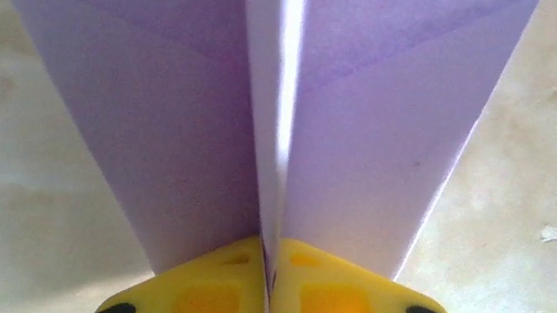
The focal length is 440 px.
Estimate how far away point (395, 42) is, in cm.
8.9
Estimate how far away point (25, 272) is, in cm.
9.6
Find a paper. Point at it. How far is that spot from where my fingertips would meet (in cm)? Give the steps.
Where the fingertips would meet: pixel (271, 260), depth ≈ 9.4 cm
Paper: pixel (308, 3), depth ≈ 8.7 cm
Ahead = object depth − fingertip depth = 8.7 − 9.4 = -0.7 cm
Right of the fingertips ≈ 0.7 cm
Down from the fingertips ≈ -5.4 cm
Total distance = √(ahead² + right² + down²) = √((-0.7)² + 0.7² + (-5.4)²) = 5.5 cm
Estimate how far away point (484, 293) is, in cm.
13.2
